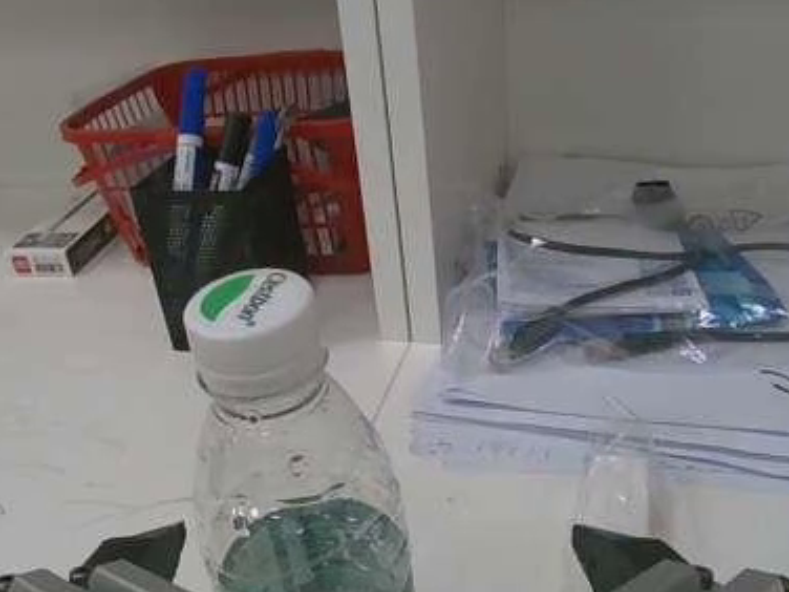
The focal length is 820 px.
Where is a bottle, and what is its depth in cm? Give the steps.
Pixel: (299, 471)
Edge pixels: (198, 445), (378, 436)
Span in the image = sqrt((378 - 198)**2 + (445 - 436)**2) = 180 px
Real span ~ 4.8 cm
Depth = focal length * real span / span in the image = 820 * 4.8 / 180 = 21.9 cm
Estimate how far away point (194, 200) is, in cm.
45.9
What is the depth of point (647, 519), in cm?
33.8
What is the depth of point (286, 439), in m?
0.205
